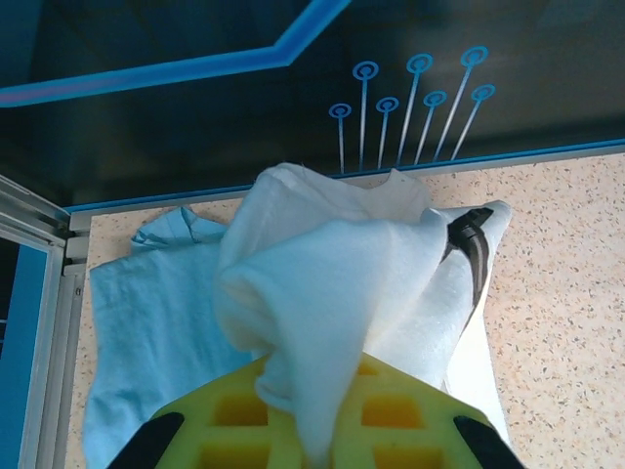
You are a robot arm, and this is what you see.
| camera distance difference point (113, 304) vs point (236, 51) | 7.7 centimeters |
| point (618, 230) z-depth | 33.0 centimeters |
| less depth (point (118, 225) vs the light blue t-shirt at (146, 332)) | the light blue t-shirt at (146, 332) |
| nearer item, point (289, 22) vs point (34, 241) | point (289, 22) |
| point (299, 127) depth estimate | 31.2 centimeters |
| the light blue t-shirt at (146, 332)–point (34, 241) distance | 17.9 centimeters |
